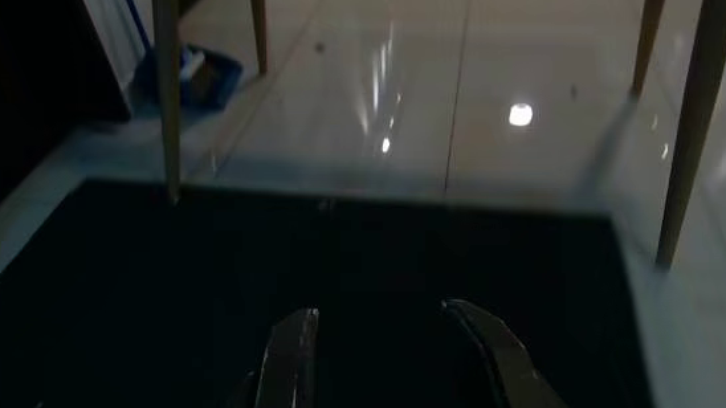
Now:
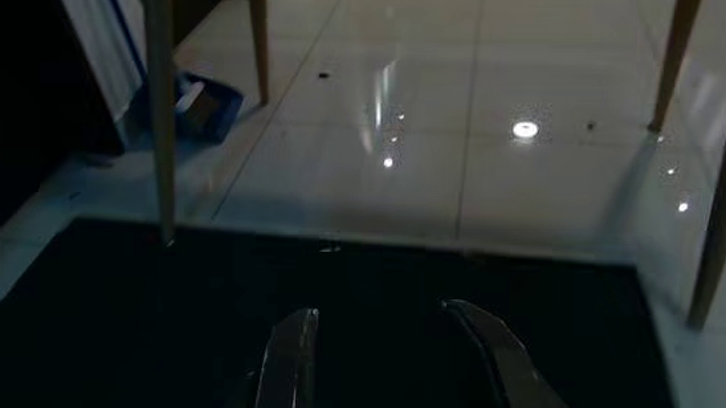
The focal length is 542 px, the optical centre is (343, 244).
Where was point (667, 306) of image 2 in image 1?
[637, 250]
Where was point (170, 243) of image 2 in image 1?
[175, 200]
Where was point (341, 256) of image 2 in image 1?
[337, 210]
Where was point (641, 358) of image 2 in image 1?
[613, 296]
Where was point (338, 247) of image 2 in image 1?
[333, 203]
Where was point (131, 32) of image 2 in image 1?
[137, 6]
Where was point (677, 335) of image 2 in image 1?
[646, 278]
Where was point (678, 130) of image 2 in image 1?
[656, 92]
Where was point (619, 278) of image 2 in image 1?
[595, 229]
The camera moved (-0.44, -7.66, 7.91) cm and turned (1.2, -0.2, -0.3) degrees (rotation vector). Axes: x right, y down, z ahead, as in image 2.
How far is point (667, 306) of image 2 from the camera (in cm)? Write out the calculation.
Same point in image 1: (637, 250)
Lens distortion: small
Corrected for the turn = (637, 250) rotated by (-1.2, 0.2, 0.3) degrees = (640, 263)
Shift in y = 263 - 306 = -43 px
Pixels from centre = 263 - 244 = 19 px
Depth = (focal length * move down - pixels from centre * move ahead) / shift = (542 * (-7.66) - 19 * 7.91) / (-43) = (-4151.72 - 150.29) / (-43) = -4302.01 / (-43) = 100.0 cm
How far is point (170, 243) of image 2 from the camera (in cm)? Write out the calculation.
Same point in image 1: (175, 200)
Lens distortion: small
Corrected for the turn = (175, 200) rotated by (-1.2, 0.2, 0.3) degrees = (178, 211)
Shift in y = 211 - 243 = -32 px
Pixels from centre = 211 - 244 = -33 px
Depth = (focal length * move down - pixels from centre * move ahead) / shift = (542 * (-7.66) - (-33) * 7.91) / (-32) = (-4151.72 - (-261.03)) / (-32) = -3890.69 / (-32) = 121.6 cm
